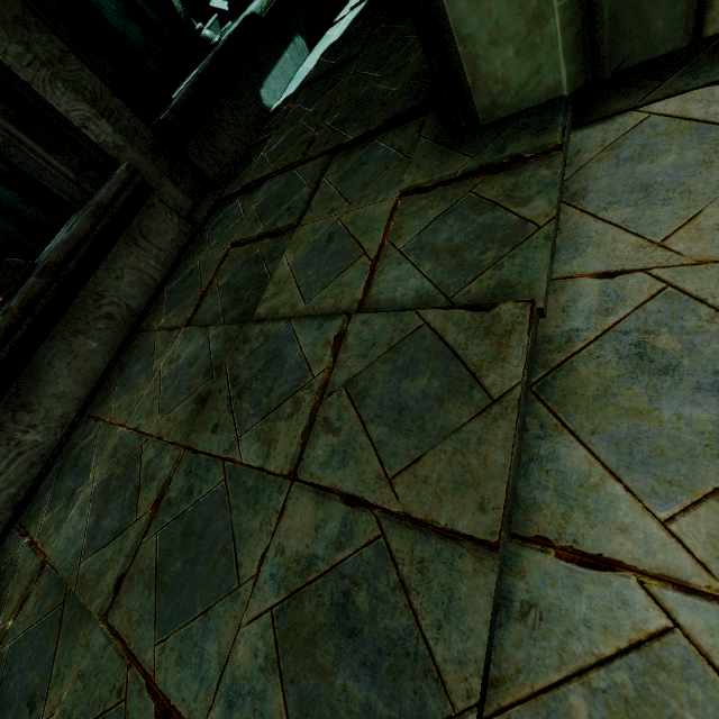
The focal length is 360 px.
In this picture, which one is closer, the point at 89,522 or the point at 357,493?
the point at 357,493

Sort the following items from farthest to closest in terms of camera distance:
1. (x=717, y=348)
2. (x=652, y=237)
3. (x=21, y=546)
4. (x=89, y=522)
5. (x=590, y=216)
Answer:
(x=21, y=546), (x=89, y=522), (x=590, y=216), (x=652, y=237), (x=717, y=348)

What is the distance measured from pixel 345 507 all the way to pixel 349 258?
49.0 inches

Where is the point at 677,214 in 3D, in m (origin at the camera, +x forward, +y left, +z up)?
(1.21, -1.07, 0.49)

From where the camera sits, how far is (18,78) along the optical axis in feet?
8.32

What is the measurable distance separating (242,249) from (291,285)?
1.02m

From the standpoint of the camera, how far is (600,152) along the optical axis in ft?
4.95

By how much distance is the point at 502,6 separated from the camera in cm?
143

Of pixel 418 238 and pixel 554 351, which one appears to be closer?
pixel 554 351

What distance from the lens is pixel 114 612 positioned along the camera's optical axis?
5.26ft

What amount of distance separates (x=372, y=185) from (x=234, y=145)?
2.46 m

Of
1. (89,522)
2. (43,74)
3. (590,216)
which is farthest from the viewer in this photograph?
(43,74)

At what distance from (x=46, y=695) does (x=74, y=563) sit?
52cm

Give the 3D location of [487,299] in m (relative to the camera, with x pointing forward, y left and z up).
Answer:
(1.36, -0.48, 0.23)

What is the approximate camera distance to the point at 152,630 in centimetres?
143

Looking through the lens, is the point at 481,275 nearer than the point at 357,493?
No

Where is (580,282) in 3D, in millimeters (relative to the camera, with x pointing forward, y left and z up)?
(1260, -774, 270)

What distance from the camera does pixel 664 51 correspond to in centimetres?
144

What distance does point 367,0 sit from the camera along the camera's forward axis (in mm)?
4363

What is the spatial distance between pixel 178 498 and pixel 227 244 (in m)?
2.10

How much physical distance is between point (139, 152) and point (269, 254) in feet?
6.01

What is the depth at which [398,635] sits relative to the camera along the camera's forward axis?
958 millimetres

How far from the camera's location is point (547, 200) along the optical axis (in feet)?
4.72
